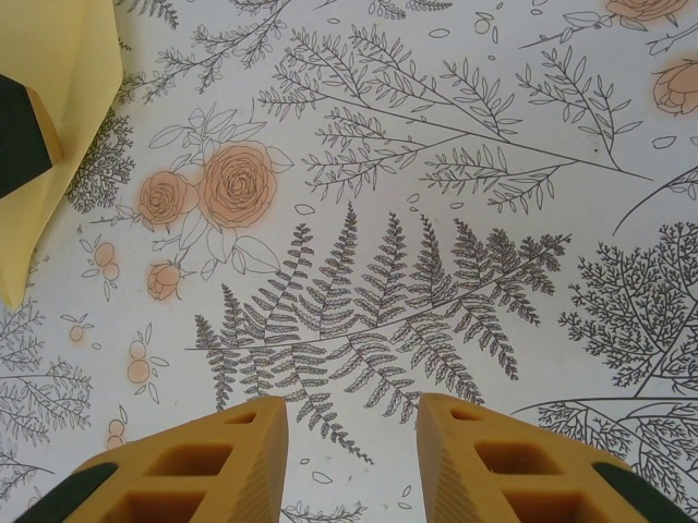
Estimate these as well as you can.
how to center the jaws on the flowered table cloth at (347, 207)? left or right, up or down, how much
(in cm)
Answer: left 0.2, up 1.3
how far should the hand go to the side and up or down to be in front of the creased yellow paper sheet at (59, 46)
(in cm)
Answer: left 15.7, up 7.4
how far in front of the tool tip is the flowered table cloth at (347, 207), along the approach
(in cm)
Answer: 10.0
What is the projected distance from the fingertips to the creased yellow paper sheet at (59, 46) along the approach direction? (in cm)
Answer: 18.8
